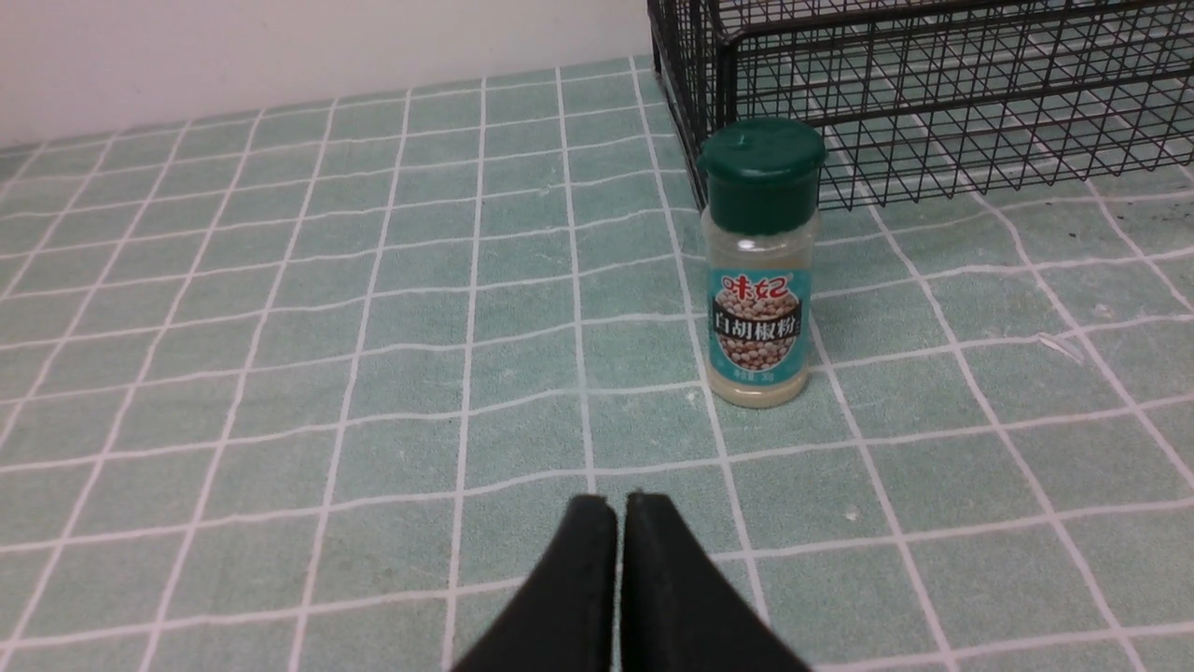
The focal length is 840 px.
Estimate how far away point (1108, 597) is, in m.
0.243
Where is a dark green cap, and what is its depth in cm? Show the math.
Position in the image: (760, 160)
Edge pixels: (707, 176), (818, 176)
Size in pixels = 818 − 707 = 111 px
True size ≈ 3.3 cm
Depth = focal length × true size ÷ size in pixels = 840 × 3.3 ÷ 111 = 25.0 cm
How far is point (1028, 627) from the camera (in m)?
0.239
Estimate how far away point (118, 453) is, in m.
0.322
